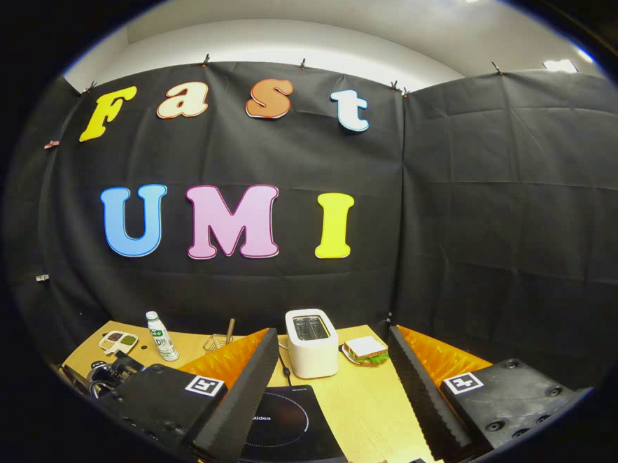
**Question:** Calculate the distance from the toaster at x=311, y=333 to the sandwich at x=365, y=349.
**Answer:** 192 mm

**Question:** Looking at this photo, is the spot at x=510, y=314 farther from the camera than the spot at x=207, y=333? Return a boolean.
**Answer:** false

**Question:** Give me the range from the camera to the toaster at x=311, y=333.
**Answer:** 556 mm

